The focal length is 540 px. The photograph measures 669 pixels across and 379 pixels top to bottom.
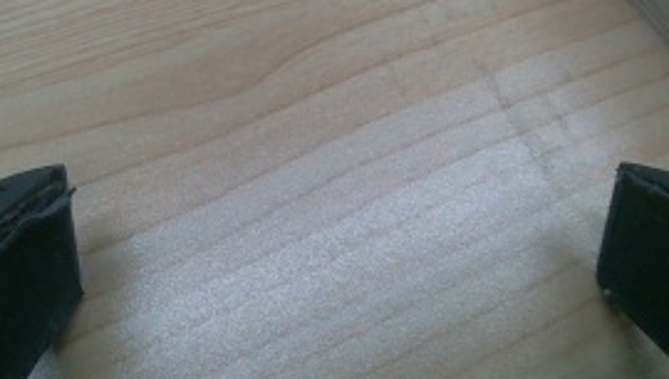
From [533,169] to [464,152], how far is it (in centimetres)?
1.4

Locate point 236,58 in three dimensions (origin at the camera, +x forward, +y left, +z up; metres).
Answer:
(0.115, 0.022, 0.029)

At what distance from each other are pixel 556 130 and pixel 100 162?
93 mm

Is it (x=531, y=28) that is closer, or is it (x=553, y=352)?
(x=553, y=352)

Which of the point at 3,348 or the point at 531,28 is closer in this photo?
the point at 3,348

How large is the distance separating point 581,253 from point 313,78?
6.2 cm

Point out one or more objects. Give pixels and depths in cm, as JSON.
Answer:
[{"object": "table", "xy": [189, 43], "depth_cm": 11.6}]

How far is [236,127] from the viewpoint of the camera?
10.9 cm

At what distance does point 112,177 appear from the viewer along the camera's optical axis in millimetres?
103

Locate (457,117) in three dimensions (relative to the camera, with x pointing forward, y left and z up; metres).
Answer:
(0.114, -0.025, 0.015)

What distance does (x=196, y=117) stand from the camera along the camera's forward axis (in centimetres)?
10.9

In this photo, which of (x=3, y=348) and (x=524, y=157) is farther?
(x=524, y=157)

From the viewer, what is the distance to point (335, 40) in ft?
0.391

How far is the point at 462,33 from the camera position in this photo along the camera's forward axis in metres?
0.123

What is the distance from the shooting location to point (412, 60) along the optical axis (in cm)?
11.9

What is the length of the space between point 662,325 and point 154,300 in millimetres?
79

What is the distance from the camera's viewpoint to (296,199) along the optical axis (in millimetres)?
104

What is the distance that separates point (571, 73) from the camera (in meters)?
0.120
